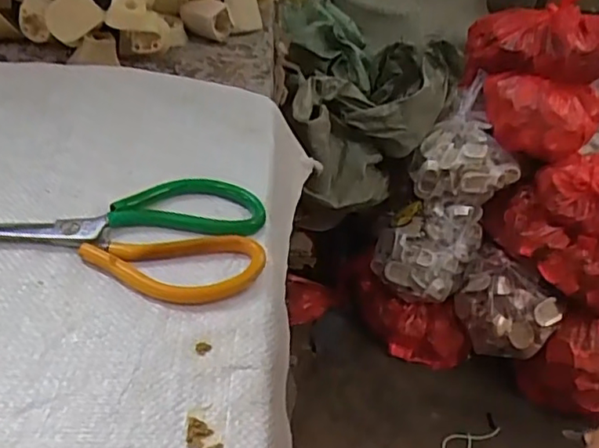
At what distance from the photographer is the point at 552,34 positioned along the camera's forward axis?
113.5 cm

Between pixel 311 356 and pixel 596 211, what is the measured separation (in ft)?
1.927

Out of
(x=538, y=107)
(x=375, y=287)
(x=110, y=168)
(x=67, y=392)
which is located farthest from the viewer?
(x=375, y=287)

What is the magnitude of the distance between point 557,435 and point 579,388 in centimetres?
11.0

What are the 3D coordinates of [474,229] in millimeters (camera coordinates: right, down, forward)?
(347, 12, 1201)

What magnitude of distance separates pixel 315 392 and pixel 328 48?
0.638m

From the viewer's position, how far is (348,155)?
3.808 feet

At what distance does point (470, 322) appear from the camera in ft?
3.879

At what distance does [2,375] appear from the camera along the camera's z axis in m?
0.305

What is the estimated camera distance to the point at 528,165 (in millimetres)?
1161

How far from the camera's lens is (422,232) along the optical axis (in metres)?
1.172

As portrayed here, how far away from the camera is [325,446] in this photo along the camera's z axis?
42.07 inches

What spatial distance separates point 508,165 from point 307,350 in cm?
53.1

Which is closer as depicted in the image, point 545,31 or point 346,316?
point 545,31

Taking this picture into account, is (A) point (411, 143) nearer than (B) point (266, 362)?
No

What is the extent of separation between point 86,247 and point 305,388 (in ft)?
2.705

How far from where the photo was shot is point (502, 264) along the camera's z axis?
117.3cm

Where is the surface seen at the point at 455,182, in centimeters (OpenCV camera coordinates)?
(29.6, -8.0, 115.5)

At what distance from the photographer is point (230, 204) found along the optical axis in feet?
1.387

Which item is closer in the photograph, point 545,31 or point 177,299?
point 177,299

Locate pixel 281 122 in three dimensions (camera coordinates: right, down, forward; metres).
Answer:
(-0.015, -0.089, 0.533)

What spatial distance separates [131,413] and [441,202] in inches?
38.62

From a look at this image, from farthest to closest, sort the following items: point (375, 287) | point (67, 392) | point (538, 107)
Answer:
point (375, 287) > point (538, 107) > point (67, 392)
